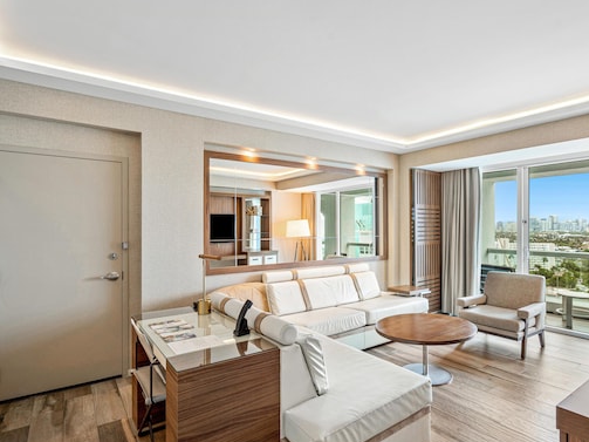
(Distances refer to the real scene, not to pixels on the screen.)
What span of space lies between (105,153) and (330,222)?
110 inches

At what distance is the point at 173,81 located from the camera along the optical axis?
3039 millimetres

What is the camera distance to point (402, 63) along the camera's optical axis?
2618 millimetres

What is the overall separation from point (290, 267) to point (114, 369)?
207cm

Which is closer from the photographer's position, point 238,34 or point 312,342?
point 312,342

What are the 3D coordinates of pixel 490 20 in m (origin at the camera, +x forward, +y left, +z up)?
(2.02, -1.17, 1.19)

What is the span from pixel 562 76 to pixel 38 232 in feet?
14.6

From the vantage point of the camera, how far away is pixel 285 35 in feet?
7.52

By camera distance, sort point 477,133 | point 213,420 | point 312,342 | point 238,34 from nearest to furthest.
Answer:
point 213,420 → point 312,342 → point 238,34 → point 477,133

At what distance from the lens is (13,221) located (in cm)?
291

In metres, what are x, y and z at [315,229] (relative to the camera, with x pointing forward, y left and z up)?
(4.67, -0.30, -0.11)

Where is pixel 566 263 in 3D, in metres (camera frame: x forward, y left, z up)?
(4.24, -3.51, -0.54)

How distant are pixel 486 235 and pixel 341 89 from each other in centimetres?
340

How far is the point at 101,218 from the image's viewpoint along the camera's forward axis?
3.22m

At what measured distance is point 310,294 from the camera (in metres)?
3.92

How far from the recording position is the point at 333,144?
4531mm

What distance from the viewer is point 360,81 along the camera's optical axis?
9.75 feet

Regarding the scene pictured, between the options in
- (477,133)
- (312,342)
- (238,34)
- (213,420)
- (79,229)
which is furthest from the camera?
(477,133)

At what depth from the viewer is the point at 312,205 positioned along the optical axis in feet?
15.3

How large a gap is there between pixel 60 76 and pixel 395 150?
394 centimetres

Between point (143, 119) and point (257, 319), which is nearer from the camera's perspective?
point (257, 319)

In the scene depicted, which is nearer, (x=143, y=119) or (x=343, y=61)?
(x=343, y=61)

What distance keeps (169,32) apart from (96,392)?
9.36ft
